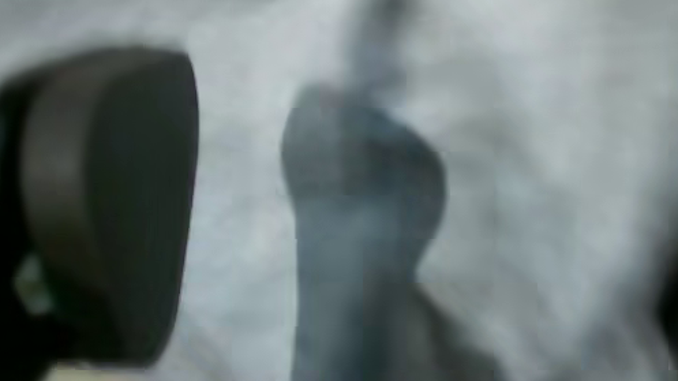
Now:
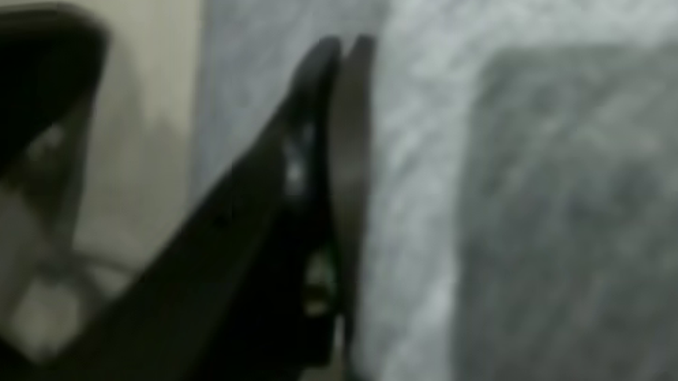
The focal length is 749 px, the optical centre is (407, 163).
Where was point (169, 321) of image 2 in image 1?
on the gripper
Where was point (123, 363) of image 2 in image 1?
on the gripper
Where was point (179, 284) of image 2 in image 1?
on the gripper
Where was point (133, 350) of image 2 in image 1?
on the gripper
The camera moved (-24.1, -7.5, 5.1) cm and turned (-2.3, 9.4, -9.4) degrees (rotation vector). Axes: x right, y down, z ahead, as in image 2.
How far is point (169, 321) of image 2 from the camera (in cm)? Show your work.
Same point in image 1: it moves with the camera, so can't triangulate
Depth by eye: about 6.8 cm
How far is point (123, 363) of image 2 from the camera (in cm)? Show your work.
Same point in image 1: it moves with the camera, so can't triangulate
Depth by eye: about 6.3 cm
